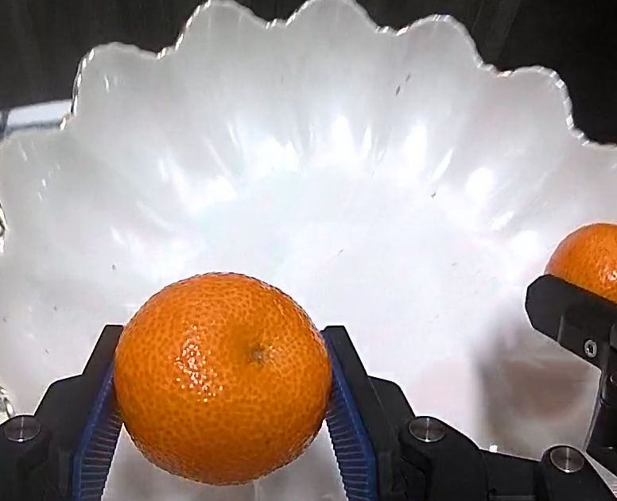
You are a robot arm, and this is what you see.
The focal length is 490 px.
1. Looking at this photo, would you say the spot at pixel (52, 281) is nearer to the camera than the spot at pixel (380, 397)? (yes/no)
no
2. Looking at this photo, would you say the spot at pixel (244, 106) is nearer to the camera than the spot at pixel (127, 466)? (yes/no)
no
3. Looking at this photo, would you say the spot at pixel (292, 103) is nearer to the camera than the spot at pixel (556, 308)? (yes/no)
no
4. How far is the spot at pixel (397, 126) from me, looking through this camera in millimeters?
Maybe 256 millimetres.
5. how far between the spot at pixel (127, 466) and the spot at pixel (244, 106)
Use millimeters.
It comes to 170 millimetres.
